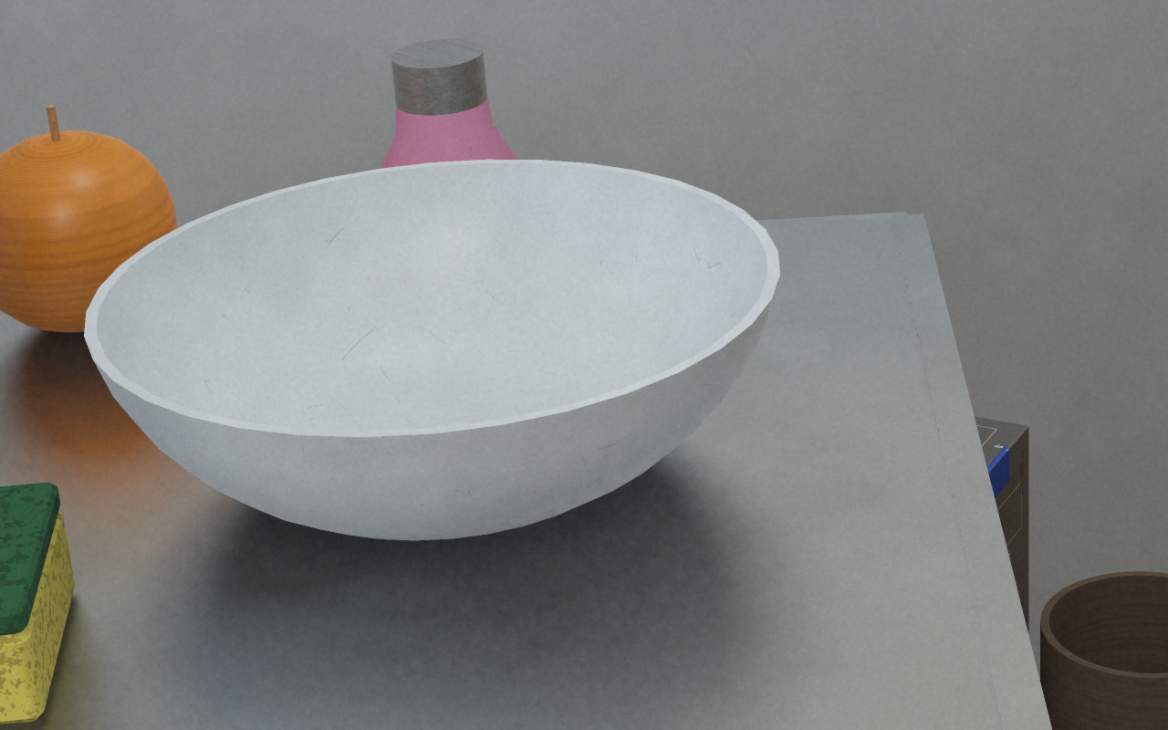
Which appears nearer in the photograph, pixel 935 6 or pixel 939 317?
pixel 939 317

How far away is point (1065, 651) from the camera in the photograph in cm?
88.1

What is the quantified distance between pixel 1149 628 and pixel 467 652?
430 millimetres

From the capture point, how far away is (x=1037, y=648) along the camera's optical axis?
53.33 inches

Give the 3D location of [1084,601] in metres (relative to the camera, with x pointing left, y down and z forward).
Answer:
(-0.180, 0.085, 0.925)

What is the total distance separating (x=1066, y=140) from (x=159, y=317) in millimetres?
670

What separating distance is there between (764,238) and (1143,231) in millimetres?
643

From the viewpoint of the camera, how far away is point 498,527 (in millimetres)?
599

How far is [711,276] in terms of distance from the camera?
0.67m

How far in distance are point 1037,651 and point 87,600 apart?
835 millimetres

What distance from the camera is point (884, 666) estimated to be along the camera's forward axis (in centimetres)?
55.4

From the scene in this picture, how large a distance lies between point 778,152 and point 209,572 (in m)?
0.69

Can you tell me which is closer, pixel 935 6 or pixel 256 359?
pixel 256 359

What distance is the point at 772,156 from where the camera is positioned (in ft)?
4.15

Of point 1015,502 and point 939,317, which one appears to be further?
point 1015,502

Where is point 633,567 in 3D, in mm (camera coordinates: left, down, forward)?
(-12, 47, 602)

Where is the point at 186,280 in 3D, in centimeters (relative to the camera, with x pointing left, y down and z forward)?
(10.5, -2.2, 67.8)

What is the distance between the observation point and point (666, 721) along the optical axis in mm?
541

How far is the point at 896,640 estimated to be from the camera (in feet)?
1.85

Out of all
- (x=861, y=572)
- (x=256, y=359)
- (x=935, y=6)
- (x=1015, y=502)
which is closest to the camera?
(x=861, y=572)

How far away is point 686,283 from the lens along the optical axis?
67.7 centimetres

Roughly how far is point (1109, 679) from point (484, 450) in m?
0.38

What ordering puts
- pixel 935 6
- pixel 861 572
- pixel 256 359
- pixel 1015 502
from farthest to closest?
pixel 935 6 → pixel 1015 502 → pixel 256 359 → pixel 861 572
